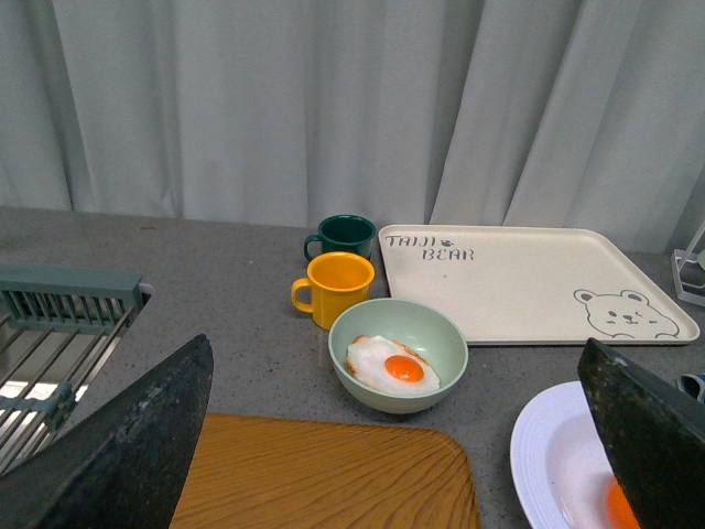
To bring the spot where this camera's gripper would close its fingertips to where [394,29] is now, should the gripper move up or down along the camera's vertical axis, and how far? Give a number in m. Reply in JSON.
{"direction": "up", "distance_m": 0.325}

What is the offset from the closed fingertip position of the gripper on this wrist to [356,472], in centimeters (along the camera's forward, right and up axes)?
(25.6, -0.7, -14.6)

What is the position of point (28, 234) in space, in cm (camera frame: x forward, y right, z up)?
(68.6, -51.0, 5.8)

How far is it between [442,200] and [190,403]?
0.644 m

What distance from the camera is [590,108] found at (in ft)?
1.985

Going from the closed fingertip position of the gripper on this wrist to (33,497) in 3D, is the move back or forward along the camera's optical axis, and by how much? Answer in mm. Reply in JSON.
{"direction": "back", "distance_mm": 45}

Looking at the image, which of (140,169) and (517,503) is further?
(140,169)

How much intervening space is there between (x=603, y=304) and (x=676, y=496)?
589 millimetres

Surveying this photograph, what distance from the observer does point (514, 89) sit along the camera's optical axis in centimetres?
60.3

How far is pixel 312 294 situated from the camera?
1.646 feet

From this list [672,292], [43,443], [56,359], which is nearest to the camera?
[43,443]

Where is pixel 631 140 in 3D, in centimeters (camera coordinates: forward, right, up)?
(63.0, 40.5, 18.9)

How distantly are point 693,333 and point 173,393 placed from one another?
0.651 meters

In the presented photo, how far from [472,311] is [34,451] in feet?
1.621

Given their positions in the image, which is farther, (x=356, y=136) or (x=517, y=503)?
(x=356, y=136)

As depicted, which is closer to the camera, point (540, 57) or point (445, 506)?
point (445, 506)

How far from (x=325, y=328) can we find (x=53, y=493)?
18.22 inches

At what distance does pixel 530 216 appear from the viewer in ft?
2.352

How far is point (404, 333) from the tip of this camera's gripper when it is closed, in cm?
38.7

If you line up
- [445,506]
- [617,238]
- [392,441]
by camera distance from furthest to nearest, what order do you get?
[617,238] > [392,441] > [445,506]

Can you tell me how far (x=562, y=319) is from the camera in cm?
55.7

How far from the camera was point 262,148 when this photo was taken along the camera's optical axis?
658mm

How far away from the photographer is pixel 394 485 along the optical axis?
35.0cm

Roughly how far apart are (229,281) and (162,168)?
0.819 ft

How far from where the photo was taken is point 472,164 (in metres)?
0.654

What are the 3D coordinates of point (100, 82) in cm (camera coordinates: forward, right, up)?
(61.0, -35.2, 26.4)

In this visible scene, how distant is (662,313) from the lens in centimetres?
58.0
